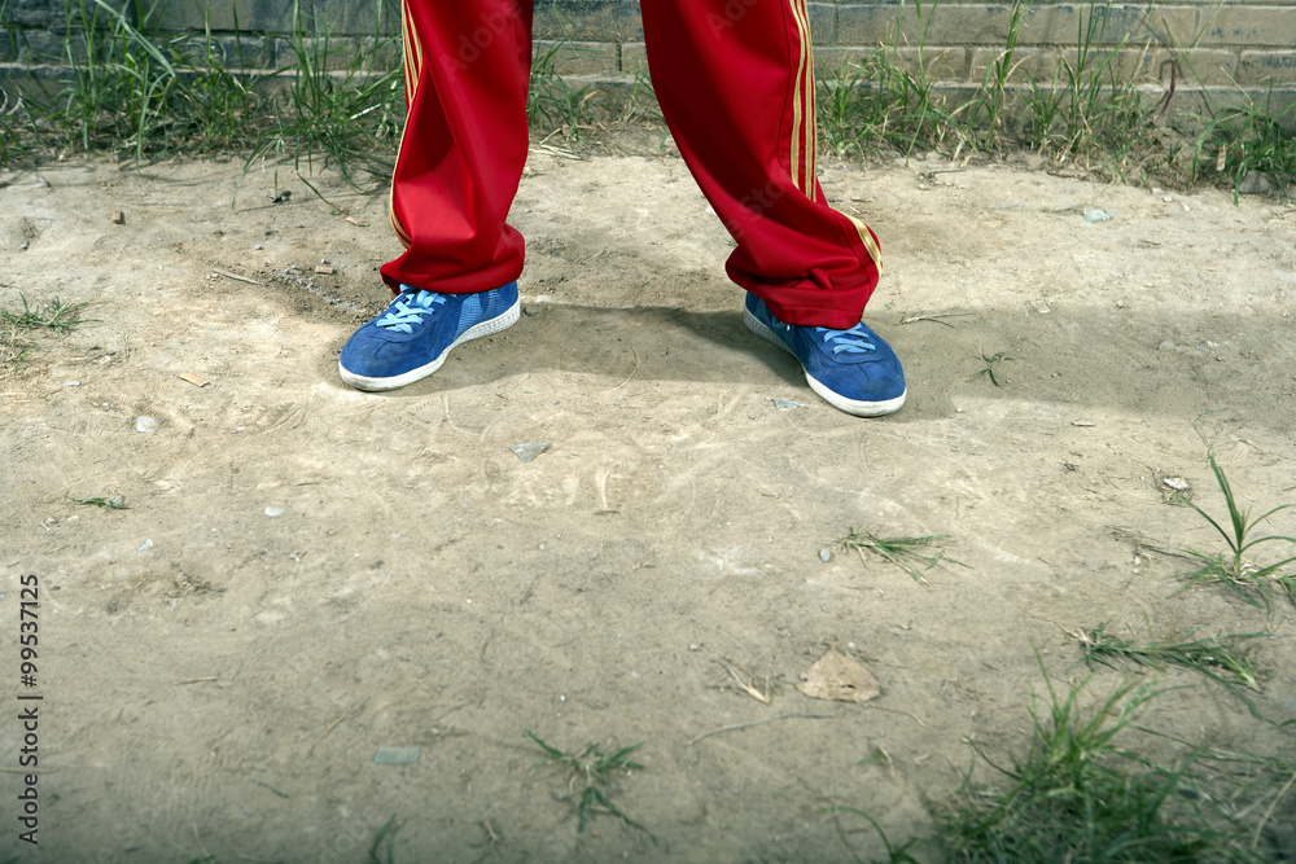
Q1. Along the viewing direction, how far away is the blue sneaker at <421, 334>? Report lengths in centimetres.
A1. 181.7 cm

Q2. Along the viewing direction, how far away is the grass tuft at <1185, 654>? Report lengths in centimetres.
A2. 139.3 cm

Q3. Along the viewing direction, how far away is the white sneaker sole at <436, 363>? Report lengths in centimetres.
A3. 184.4 cm

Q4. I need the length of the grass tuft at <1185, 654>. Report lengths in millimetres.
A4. 191 mm

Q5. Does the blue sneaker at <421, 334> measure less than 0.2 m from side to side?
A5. yes

